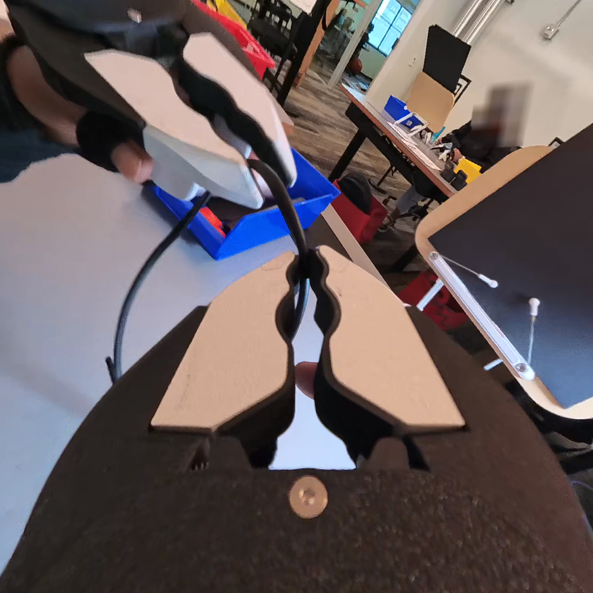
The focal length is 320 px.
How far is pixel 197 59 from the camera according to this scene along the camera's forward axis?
0.15 metres

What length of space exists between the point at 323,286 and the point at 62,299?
13.78 inches

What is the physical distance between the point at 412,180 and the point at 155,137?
6.319 feet

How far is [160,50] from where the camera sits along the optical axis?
0.16 m

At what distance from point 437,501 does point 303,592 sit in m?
0.02

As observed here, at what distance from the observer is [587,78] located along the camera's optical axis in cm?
325.0

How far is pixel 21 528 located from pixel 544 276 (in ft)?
1.90

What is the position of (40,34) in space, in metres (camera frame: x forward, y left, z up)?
(0.126, 0.105, 0.108)

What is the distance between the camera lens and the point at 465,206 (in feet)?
1.59

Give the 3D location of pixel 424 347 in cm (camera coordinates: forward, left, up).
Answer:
(8.1, -3.3, -1.3)

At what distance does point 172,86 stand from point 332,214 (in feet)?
2.14

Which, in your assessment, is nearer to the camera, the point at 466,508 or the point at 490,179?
the point at 466,508

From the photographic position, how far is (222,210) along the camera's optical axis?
0.55m

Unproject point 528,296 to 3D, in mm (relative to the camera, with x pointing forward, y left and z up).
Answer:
(413, -312, 1)

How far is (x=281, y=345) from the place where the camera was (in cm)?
8.3

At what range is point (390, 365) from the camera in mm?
76

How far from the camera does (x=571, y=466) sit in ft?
5.15

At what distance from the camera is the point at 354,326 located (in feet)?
0.29

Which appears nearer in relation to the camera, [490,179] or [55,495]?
[55,495]

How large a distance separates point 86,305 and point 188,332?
32.8 cm
